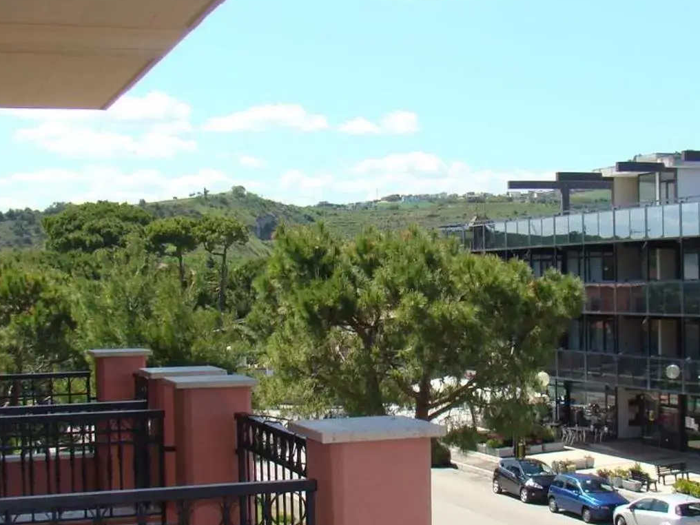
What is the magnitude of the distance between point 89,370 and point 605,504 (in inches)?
727

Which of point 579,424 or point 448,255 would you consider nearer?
point 448,255

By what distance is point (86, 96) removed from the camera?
768 centimetres

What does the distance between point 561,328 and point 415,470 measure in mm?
20360

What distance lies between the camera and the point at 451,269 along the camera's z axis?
23154 mm

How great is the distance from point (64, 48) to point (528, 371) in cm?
1802

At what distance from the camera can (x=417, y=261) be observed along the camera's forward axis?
23.1 m

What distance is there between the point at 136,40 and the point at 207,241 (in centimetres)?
5530

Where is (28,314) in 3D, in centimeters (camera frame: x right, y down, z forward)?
(-803, 133, 2888)

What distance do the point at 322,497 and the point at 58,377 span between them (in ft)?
16.2

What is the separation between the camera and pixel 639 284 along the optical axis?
109ft

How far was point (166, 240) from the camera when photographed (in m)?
61.0

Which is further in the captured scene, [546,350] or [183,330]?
[546,350]

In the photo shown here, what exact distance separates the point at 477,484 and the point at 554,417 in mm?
7236

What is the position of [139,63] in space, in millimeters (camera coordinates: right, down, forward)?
(-1164, -1104, 6443)

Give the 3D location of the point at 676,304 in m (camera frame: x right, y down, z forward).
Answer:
(9.06, 1.15, 30.74)

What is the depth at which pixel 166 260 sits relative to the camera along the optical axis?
2011 inches

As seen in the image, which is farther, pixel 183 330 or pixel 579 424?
pixel 579 424

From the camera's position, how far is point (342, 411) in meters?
23.3

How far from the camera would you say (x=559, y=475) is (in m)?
27.7

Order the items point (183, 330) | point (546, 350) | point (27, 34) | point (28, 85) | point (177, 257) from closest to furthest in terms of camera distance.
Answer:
point (27, 34), point (28, 85), point (183, 330), point (546, 350), point (177, 257)

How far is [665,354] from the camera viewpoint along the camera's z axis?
1284 inches

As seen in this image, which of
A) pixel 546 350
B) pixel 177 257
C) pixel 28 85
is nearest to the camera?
pixel 28 85
